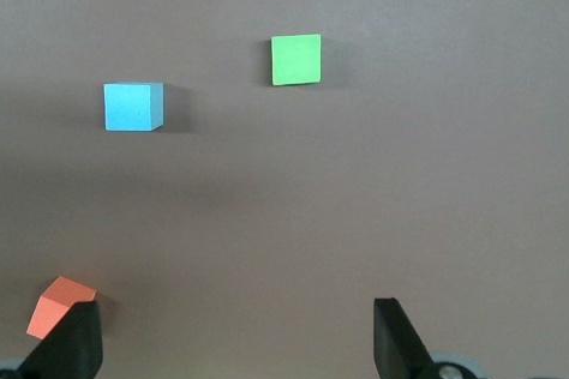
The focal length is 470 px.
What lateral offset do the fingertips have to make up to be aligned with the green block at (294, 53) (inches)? right by 1.8 inches
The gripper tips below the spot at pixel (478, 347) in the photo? no
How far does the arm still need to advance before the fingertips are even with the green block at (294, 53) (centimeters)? 42.3 centimeters
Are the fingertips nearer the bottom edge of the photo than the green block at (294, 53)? yes
